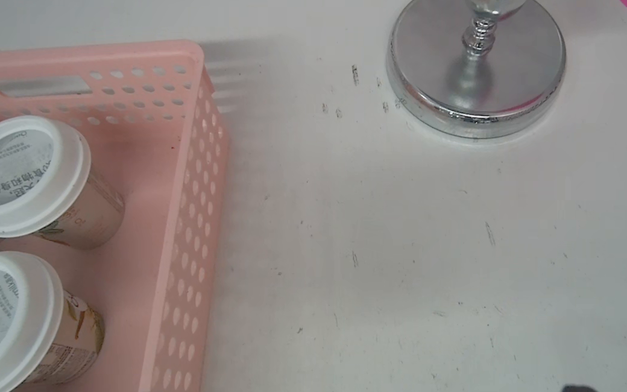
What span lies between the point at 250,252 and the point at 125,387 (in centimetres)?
10.8

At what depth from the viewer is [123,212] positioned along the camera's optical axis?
0.313m

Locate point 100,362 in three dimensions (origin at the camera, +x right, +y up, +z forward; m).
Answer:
(-0.136, -0.099, 0.273)

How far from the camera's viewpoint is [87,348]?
0.263 metres

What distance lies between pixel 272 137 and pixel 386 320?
0.159 meters

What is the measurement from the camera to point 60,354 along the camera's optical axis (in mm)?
241

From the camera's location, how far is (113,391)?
26.6cm

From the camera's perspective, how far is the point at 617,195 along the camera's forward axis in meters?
0.291

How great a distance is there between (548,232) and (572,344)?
0.070m

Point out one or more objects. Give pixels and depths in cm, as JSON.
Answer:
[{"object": "basket", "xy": [190, 234], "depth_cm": 24.5}]

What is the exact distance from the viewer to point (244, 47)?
375 mm

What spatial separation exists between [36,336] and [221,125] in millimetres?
166

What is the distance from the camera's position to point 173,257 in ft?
0.714

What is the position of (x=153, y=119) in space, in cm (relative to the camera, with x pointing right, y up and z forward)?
(-12.2, 5.6, 31.5)

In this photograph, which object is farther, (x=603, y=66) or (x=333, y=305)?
(x=603, y=66)

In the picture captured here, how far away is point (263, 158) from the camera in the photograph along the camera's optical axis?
0.325m

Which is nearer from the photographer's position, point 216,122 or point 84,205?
point 84,205

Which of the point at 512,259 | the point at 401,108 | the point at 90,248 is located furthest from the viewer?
the point at 401,108
